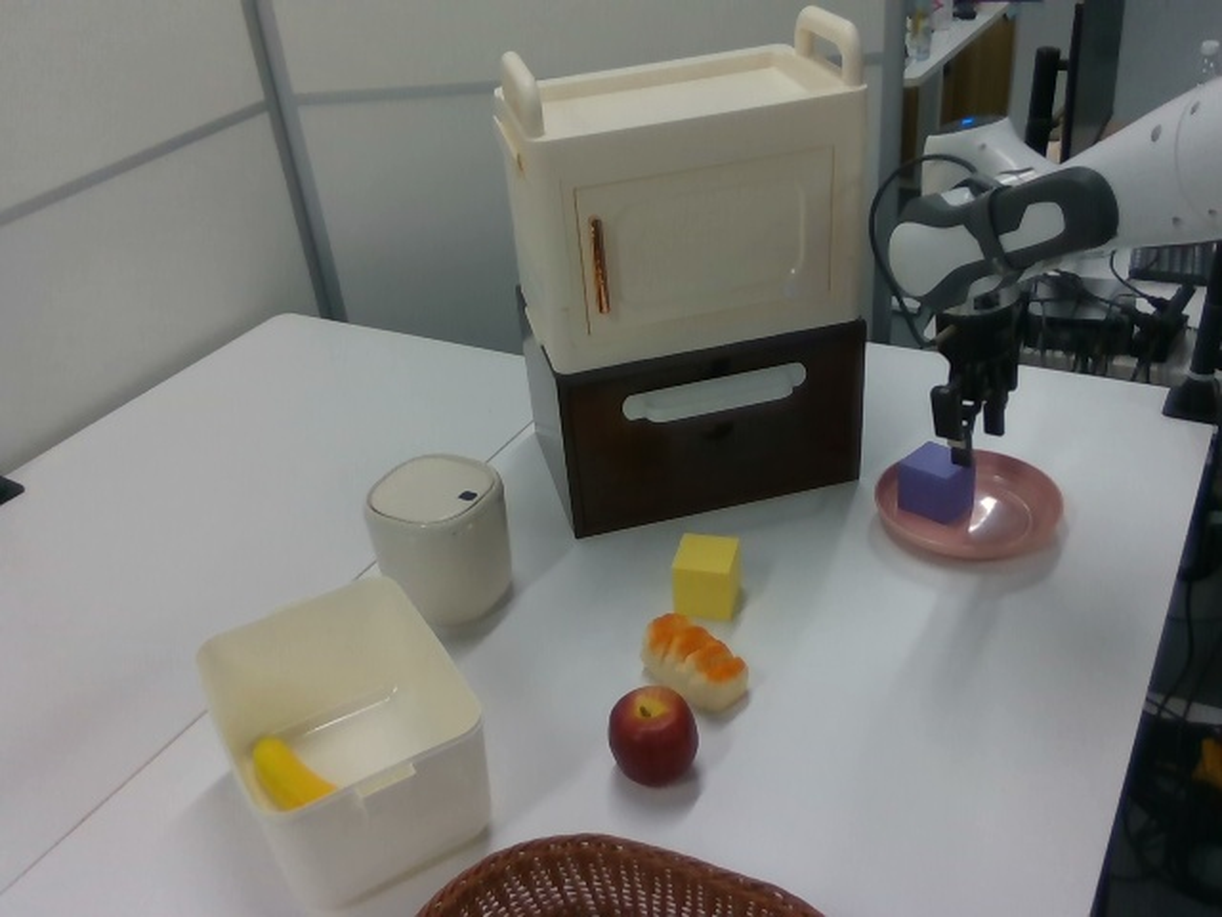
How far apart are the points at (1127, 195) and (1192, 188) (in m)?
0.052
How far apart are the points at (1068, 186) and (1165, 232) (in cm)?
7.4
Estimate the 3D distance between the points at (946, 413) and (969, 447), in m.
0.060
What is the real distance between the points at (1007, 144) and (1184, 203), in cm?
28.1
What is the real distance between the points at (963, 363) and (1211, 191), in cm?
42.0
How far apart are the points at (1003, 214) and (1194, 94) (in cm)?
16.0
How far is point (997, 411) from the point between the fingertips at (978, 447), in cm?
4.5
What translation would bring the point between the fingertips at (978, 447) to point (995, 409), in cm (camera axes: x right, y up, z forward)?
2.0, 4.1, 0.3
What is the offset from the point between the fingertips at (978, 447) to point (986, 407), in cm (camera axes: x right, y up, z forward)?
1.2, 4.4, 1.1
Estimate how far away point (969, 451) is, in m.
1.219
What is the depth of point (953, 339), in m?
1.169
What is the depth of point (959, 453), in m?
1.219
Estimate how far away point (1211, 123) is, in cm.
75.2
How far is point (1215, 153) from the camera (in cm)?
75.0
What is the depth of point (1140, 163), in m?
0.811
